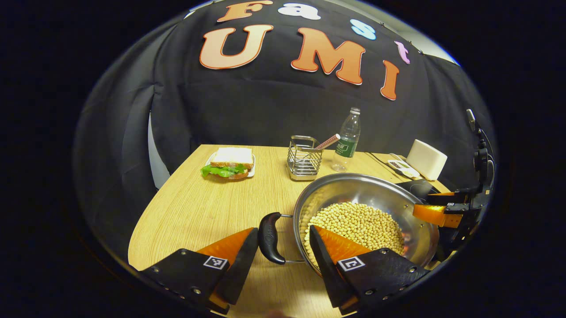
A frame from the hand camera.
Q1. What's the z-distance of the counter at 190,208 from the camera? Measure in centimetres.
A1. Somewhere near 21.1 centimetres.

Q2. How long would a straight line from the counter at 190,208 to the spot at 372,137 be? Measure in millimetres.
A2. Approximately 870 millimetres.

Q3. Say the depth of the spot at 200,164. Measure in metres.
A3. That's 0.356 metres.

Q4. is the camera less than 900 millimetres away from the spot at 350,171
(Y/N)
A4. Y

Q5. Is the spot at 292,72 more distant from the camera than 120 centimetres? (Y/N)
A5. N

